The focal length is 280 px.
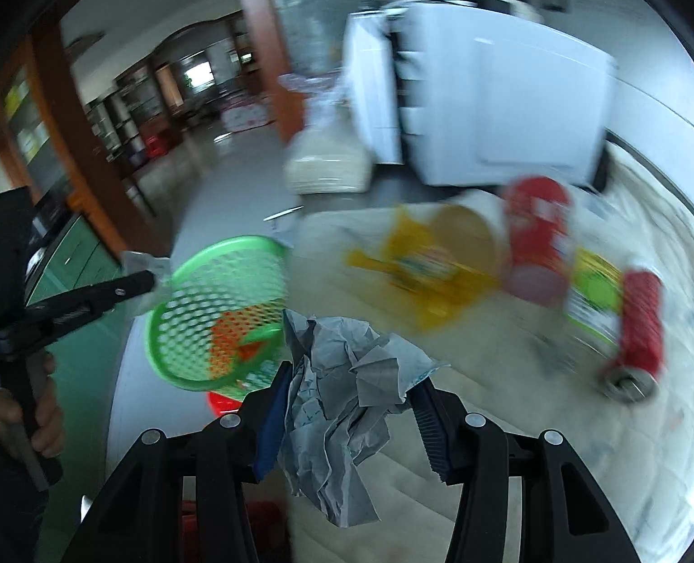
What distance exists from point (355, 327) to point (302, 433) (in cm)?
4.9

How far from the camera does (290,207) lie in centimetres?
174.2

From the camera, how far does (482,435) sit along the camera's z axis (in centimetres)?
6.1

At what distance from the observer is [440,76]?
0.222m

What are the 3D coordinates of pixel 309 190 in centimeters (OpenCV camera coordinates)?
(-5.3, -13.1, 38.3)

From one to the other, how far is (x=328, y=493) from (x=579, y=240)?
35.9 centimetres

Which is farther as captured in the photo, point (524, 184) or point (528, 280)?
point (524, 184)

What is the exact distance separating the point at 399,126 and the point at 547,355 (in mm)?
346

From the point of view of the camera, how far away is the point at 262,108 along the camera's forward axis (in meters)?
3.135

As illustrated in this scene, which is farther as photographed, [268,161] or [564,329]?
[268,161]

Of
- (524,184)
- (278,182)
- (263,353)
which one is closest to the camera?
(524,184)

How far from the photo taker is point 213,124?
14.022ft

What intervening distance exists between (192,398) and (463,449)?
123.7 centimetres

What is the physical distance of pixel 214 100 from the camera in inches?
167.96

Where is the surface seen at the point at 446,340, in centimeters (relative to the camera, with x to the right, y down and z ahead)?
(7.9, 4.6, 20.7)

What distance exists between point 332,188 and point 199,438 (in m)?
0.359

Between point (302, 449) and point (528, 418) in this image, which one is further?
point (528, 418)

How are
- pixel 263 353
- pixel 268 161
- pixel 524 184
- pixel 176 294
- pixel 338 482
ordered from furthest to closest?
1. pixel 268 161
2. pixel 176 294
3. pixel 263 353
4. pixel 524 184
5. pixel 338 482

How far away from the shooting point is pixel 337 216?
0.318 m

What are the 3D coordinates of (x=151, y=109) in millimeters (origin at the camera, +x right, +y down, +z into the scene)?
(-3613, -3274, 3461)

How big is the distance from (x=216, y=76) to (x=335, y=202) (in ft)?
19.765

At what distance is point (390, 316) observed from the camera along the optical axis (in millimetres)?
229

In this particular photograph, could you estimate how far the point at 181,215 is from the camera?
202.4 centimetres
